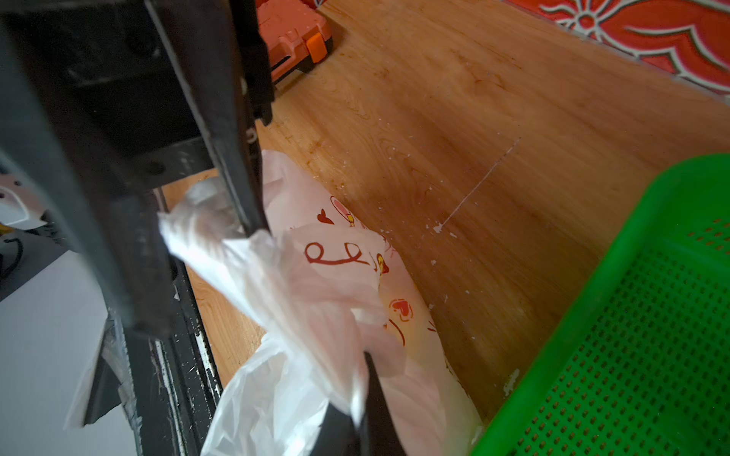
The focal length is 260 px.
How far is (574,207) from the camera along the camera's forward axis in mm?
311

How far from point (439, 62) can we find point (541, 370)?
1.465 ft

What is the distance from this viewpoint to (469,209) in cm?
34.2

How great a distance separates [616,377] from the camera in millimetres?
246

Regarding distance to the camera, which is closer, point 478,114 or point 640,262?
point 640,262

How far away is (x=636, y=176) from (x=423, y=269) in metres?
0.276

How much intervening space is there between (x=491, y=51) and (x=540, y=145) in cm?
19.0

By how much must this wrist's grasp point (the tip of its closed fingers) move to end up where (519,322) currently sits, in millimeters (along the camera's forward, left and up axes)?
(188, -179, -53)

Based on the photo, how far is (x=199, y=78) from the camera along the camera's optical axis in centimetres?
7.0

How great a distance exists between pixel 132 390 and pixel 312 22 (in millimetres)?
632

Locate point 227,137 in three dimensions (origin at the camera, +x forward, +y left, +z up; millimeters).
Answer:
(75, 38, 23)

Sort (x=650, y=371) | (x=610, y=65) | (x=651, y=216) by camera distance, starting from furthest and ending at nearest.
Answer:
(x=610, y=65) → (x=650, y=371) → (x=651, y=216)

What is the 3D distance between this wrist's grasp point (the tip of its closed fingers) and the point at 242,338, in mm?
317

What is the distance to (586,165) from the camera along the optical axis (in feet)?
1.070

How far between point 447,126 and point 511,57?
0.159m

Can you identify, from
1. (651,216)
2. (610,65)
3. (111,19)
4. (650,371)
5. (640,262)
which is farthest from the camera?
(610,65)

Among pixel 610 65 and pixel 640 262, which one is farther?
pixel 610 65

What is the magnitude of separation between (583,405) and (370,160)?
0.363 m

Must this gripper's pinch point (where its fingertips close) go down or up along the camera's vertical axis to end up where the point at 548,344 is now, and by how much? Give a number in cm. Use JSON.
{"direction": "down", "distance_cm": 3.7}

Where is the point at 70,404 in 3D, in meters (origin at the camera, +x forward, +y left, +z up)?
(0.372, 0.418, -0.248)

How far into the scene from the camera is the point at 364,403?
70mm

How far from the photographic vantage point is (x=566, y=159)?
33.5 centimetres

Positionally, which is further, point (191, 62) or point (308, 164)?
point (308, 164)

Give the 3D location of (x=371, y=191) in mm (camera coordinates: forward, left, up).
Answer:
(389, -21, 44)

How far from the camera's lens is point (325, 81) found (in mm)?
502

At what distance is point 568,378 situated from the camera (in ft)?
0.831

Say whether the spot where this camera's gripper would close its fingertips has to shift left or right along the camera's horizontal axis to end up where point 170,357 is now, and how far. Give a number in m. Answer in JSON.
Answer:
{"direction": "left", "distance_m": 0.268}
